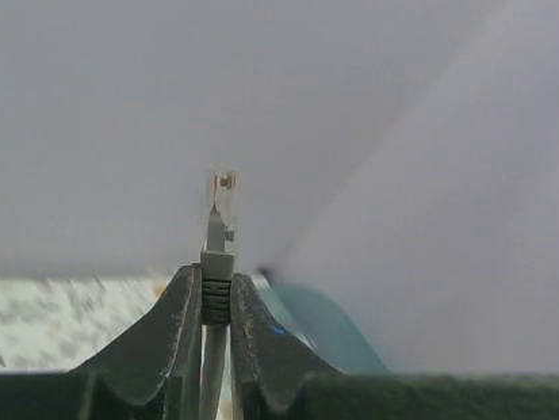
The scene depth at point (153, 42) is 52.3 cm.
The scene depth at point (550, 297) is 74.3 cm.
The scene depth at point (552, 65) is 76.3 cm.
The scene depth at point (108, 77) is 52.3 cm.
The scene depth at point (148, 38) is 51.6 cm.
The scene depth at point (391, 300) is 88.0 cm.
